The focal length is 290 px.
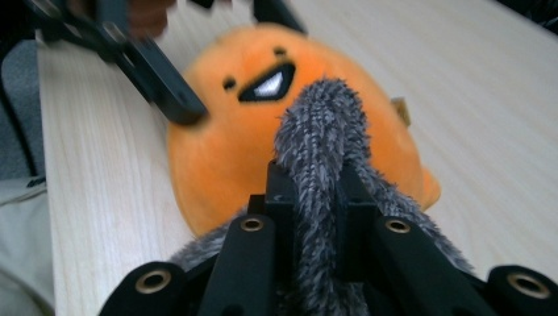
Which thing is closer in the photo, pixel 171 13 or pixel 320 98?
pixel 320 98

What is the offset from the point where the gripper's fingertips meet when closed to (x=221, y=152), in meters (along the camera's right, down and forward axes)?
(-0.034, -0.009, 0.015)

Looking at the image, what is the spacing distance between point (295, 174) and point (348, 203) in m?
0.020

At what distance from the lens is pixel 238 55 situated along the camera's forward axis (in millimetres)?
134

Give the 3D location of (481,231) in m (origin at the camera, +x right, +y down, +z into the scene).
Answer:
(0.144, 0.052, 0.202)

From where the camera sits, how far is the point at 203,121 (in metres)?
0.134

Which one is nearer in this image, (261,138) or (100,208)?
(261,138)

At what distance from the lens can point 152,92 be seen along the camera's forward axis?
123 millimetres

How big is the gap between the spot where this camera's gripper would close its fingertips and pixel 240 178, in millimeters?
24

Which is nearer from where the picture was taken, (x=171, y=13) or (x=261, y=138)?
(x=261, y=138)

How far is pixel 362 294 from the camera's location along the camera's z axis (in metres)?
0.079

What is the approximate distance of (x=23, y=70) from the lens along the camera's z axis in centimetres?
117.5

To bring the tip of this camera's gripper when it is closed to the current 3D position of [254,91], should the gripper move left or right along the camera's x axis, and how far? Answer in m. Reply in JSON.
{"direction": "left", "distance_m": 0.019}

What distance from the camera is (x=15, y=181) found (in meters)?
0.312

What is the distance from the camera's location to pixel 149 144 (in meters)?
0.216

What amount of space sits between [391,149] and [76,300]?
0.179 metres

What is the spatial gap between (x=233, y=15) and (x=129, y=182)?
0.240m

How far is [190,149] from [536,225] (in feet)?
0.815

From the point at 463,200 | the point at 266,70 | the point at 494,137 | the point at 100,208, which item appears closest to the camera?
the point at 266,70

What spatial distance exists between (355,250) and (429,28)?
0.394 m

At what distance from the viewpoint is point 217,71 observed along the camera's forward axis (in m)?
0.137

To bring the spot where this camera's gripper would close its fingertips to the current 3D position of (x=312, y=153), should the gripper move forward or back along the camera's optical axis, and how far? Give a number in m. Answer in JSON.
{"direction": "back", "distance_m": 0.025}

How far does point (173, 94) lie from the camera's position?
0.384ft

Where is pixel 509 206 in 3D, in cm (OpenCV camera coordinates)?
(17.7, 3.7, 21.7)

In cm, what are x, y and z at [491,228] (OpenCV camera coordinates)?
(15.3, 5.1, 20.4)

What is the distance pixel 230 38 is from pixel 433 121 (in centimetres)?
20.9

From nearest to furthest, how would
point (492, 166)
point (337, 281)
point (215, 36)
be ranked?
point (337, 281) < point (492, 166) < point (215, 36)
